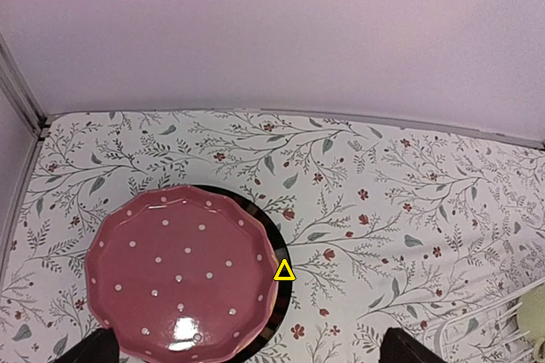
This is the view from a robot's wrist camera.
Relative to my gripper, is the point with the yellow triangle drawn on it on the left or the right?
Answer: right
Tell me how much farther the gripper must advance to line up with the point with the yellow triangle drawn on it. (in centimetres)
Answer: 20.8 cm.
